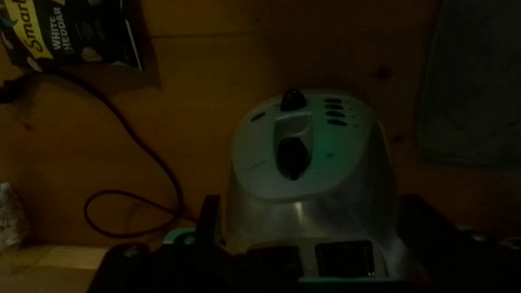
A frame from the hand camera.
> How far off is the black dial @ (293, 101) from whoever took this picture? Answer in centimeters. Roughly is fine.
approx. 29 cm
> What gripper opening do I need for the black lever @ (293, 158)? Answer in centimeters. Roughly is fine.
approx. 2 cm
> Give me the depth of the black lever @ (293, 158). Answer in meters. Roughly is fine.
approx. 0.22 m
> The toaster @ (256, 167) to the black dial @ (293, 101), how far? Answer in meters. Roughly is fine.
approx. 0.08 m
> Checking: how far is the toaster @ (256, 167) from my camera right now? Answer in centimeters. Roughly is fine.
approx. 25 cm
